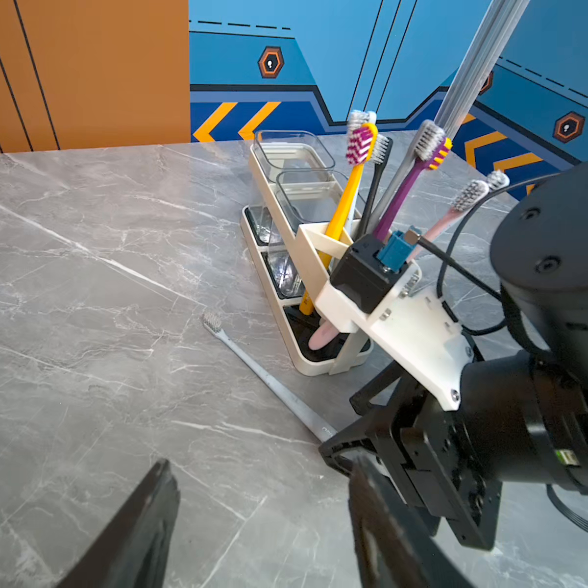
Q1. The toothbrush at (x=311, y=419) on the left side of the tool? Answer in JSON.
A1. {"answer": false}

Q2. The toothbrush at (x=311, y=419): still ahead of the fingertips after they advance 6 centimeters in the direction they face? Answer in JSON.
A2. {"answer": true}

